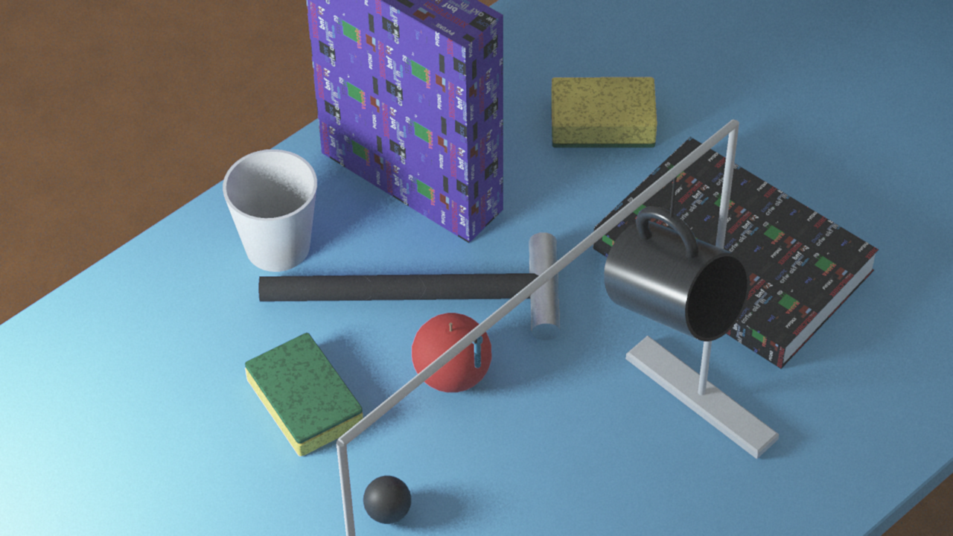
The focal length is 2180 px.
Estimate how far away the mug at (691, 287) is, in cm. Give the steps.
True size ≈ 11.8 cm
Edge pixels: (616, 240), (738, 317)
Apparent size = √((738 − 616)² + (317 − 240)²) = 144 px
Distance from the camera = focal length × true size / apparent size = 2180 × 11.8 / 144 = 178.6 cm
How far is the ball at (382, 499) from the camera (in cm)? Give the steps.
True size ≈ 4.2 cm
Edge pixels: (363, 499), (411, 499)
Apparent size = 411 − 363 = 48 px
Distance from the camera = focal length × true size / apparent size = 2180 × 4.2 / 48 = 190.8 cm
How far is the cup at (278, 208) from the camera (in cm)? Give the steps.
True size ≈ 11.5 cm
Edge pixels: (256, 152), (300, 263)
Apparent size = √((300 − 256)² + (263 − 152)²) = 119 px
Distance from the camera = focal length × true size / apparent size = 2180 × 11.5 / 119 = 210.7 cm
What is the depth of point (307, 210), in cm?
204.9
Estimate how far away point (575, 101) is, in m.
2.199
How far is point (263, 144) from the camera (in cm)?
304.5
